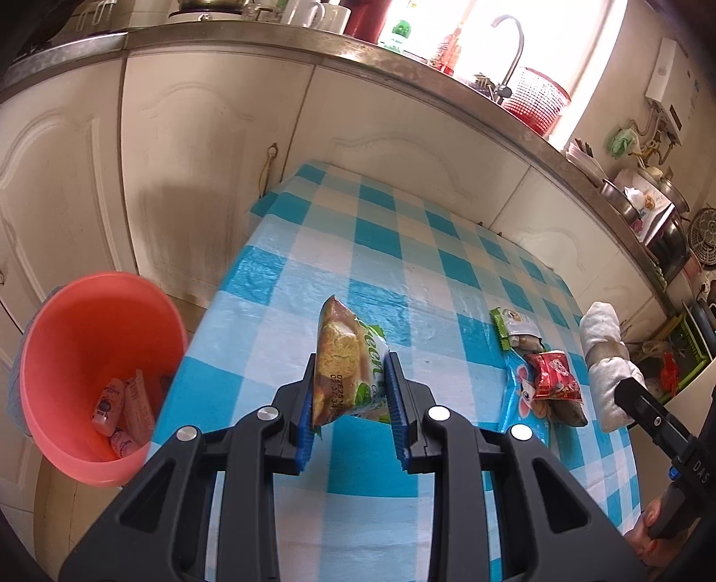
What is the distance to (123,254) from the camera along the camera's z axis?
1.823 feet

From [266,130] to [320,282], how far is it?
33.4 cm

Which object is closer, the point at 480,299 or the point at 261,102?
the point at 480,299

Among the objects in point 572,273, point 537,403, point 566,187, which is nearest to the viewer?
point 537,403

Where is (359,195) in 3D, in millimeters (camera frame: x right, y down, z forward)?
(7, -135, 367)

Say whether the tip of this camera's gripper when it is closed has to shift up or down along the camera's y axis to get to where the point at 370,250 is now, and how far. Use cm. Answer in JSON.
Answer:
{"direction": "up", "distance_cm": 7.8}

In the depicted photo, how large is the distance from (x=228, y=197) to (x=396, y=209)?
0.331m

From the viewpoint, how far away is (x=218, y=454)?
63 mm

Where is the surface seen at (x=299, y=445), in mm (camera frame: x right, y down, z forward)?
(-15, 43, 68)

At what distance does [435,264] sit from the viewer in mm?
311

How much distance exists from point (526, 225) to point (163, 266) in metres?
0.893

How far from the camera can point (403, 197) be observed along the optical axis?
0.425m

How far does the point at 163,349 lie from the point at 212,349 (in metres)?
0.242

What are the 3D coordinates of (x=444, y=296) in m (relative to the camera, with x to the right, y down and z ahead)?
(0.093, 0.003, 0.273)

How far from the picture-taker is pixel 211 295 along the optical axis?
2.269ft

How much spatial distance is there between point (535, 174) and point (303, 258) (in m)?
0.452

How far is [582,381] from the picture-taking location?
26.9 cm

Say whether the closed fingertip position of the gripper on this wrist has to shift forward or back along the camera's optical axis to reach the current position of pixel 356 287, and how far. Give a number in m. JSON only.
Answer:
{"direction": "forward", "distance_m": 0.102}

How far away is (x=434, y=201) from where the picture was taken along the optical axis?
1.514 feet

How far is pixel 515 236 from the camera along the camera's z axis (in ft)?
1.606

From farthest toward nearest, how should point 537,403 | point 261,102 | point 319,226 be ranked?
1. point 261,102
2. point 319,226
3. point 537,403

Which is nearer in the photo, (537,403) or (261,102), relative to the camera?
(537,403)

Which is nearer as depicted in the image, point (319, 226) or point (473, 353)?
point (473, 353)

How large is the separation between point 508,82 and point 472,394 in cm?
86.9

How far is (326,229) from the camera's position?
27.8cm

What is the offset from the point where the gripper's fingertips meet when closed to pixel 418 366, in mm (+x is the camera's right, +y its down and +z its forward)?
(48, 20, 66)

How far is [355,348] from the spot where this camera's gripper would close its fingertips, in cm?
2.7
